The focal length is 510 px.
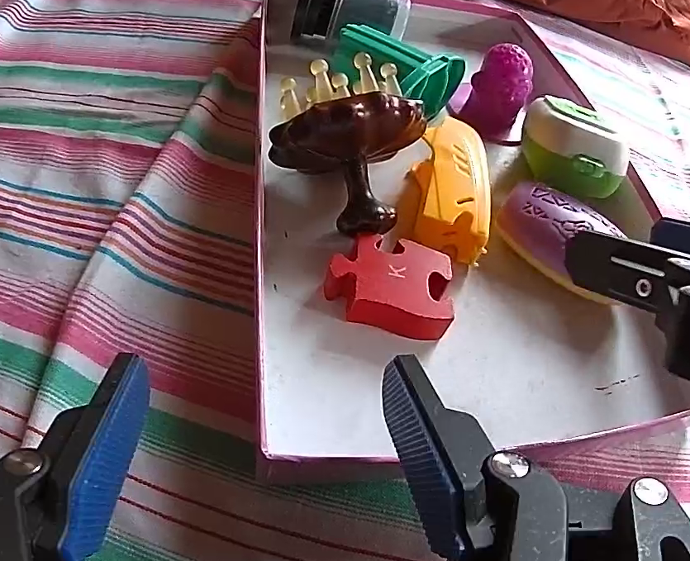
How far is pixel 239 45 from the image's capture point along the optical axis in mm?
280

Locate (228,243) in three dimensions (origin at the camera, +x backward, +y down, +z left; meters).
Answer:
(-0.196, -0.014, 0.046)

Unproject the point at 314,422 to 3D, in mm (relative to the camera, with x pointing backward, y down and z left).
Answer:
(-159, 46, 9)

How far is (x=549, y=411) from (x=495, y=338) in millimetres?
36

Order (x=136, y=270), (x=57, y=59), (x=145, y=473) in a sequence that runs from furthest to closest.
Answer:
(x=57, y=59), (x=136, y=270), (x=145, y=473)

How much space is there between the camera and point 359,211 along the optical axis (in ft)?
0.621

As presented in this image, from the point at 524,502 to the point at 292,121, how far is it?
14.7 centimetres

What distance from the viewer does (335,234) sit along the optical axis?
0.672 feet

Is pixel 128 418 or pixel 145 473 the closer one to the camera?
pixel 128 418

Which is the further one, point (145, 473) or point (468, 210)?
point (468, 210)

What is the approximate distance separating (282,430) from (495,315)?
9.4 cm

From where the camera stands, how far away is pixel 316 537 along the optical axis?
0.139 m

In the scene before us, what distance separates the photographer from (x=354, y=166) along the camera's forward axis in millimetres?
193

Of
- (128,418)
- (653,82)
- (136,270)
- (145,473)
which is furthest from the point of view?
(653,82)

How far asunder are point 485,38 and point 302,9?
15.0 centimetres

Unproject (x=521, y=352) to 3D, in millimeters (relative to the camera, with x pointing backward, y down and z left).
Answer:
(-188, 28, -69)

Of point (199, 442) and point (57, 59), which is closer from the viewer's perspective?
point (199, 442)

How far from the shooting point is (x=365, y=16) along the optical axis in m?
0.261

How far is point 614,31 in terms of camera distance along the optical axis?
41.9cm

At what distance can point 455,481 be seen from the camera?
8.1 centimetres

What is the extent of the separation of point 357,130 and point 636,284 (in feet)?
0.349

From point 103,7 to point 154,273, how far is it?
250 mm

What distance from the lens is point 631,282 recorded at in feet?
0.430
